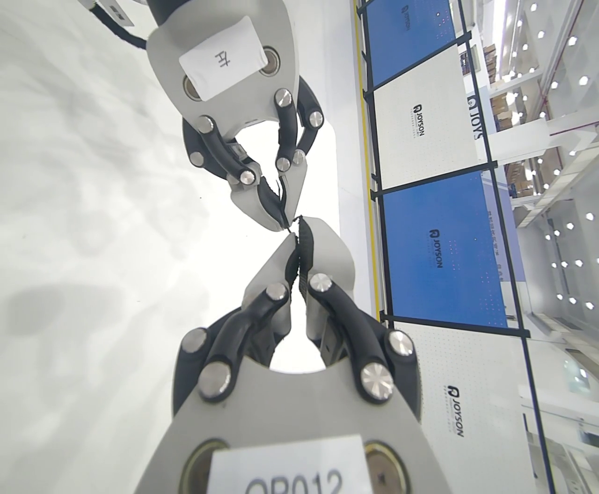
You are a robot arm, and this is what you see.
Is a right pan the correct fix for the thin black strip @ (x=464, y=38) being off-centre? Yes.
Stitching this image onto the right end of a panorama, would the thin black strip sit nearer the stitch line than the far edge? No.
